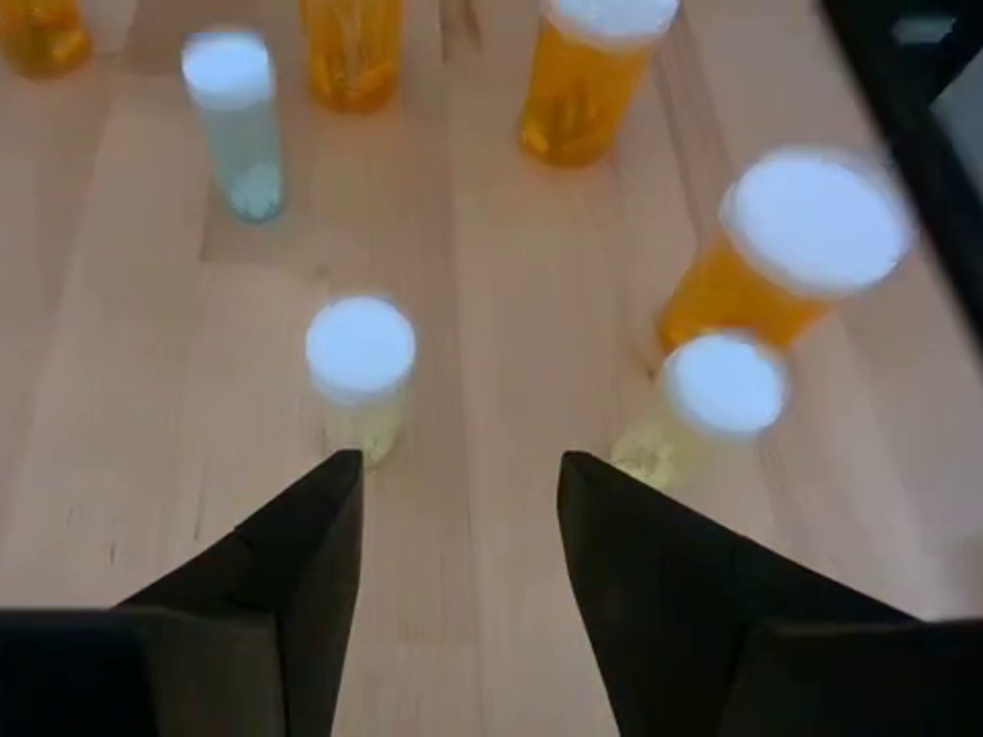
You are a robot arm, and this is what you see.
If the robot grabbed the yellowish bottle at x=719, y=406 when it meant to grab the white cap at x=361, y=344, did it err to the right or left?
Right
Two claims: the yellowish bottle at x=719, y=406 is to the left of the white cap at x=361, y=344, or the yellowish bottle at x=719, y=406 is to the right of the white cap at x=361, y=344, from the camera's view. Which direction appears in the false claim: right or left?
Left
